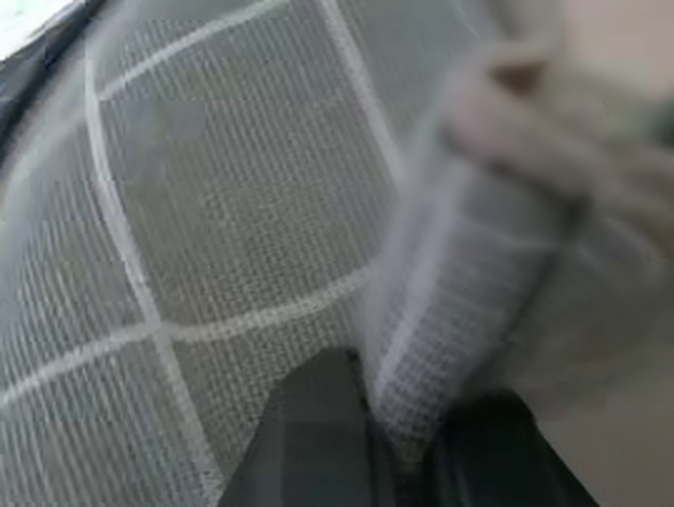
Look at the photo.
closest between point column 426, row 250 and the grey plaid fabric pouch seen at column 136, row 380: point column 426, row 250
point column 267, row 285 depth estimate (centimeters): 11.1
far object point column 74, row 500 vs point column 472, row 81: point column 74, row 500
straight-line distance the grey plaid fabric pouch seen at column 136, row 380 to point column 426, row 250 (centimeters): 4.8
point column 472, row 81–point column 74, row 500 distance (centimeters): 6.0
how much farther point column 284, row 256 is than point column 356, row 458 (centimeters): 4.2
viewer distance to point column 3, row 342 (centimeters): 11.2
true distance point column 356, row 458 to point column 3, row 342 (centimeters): 5.8
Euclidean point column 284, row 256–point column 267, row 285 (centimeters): 0.4
